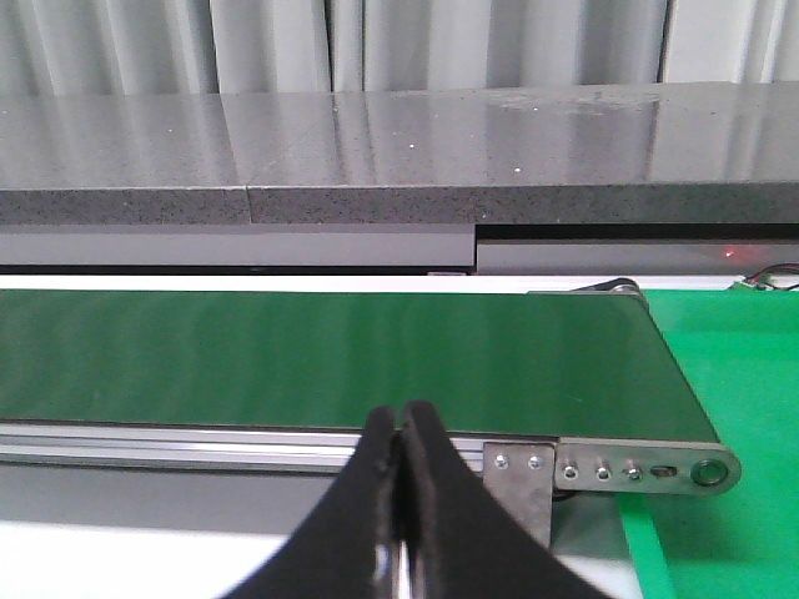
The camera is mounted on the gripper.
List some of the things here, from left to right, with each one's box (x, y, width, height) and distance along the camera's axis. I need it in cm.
dark green board: [0, 291, 717, 151], 34.6 cm
gray stone slab: [0, 187, 251, 38], 60.9 cm
gray stone slab: [248, 182, 551, 43], 56.4 cm
black cable: [552, 489, 26, 13], 31.7 cm

